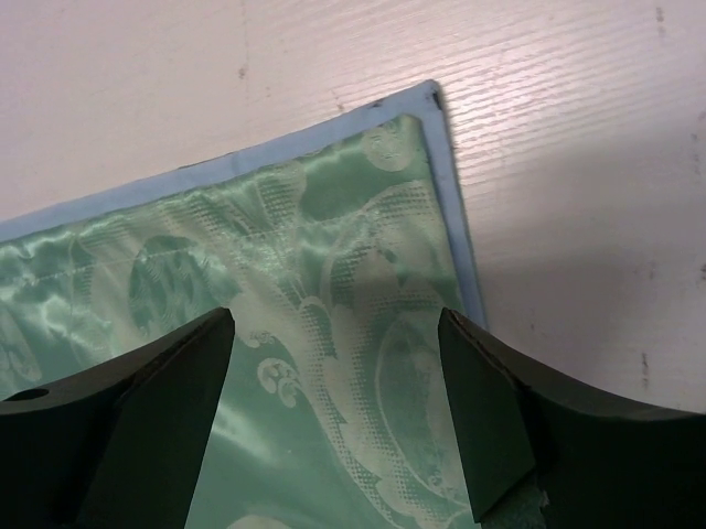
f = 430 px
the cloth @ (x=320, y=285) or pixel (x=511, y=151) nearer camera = pixel (x=511, y=151)
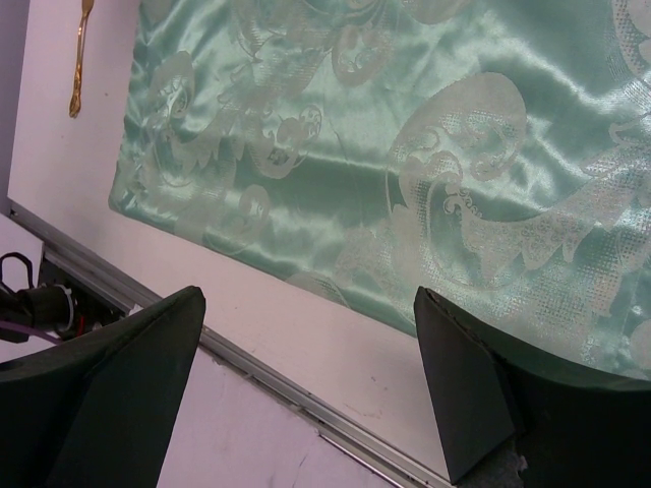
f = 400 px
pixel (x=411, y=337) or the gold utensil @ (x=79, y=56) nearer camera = pixel (x=411, y=337)
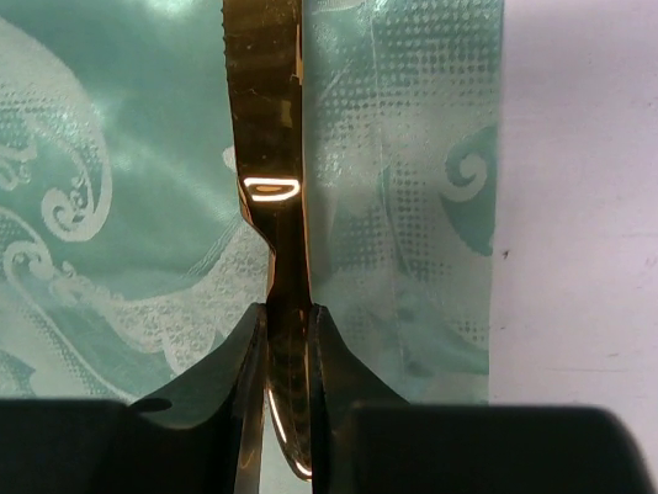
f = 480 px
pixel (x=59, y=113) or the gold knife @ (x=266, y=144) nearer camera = the gold knife @ (x=266, y=144)
